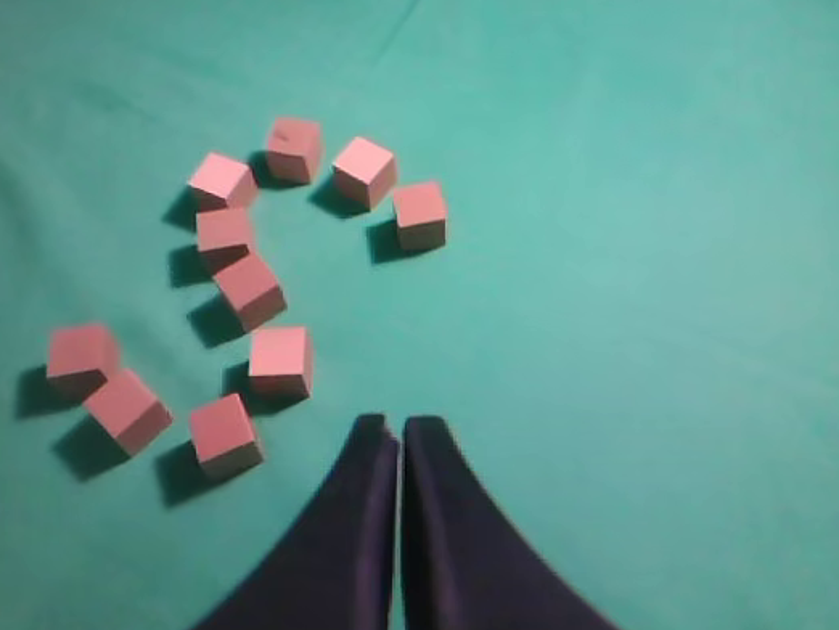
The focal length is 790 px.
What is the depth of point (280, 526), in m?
0.420
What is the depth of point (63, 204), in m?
0.559
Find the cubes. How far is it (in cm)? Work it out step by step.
Position in the image: (251, 288)
Edge pixels: (235, 263), (270, 319)
Span in the image = √((270 − 235)² + (319 − 263)²) = 66 px
True span ≈ 4.1 cm
Depth = focal length × true span ÷ span in the image = 790 × 4.1 ÷ 66 = 49.1 cm
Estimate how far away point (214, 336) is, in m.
0.487
